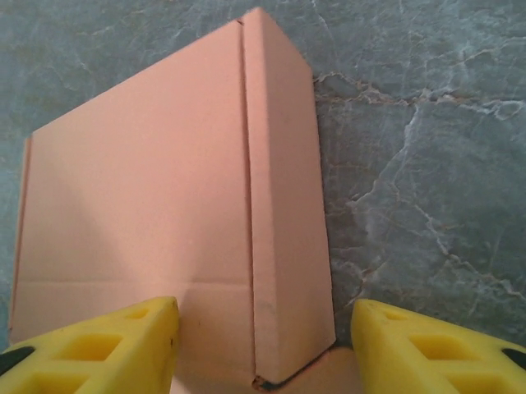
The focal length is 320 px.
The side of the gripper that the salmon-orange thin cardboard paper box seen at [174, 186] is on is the left.
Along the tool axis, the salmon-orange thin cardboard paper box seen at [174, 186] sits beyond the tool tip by 0.023 m.
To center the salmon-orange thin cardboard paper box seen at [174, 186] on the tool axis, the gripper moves 0.029 m left and 0.030 m up.
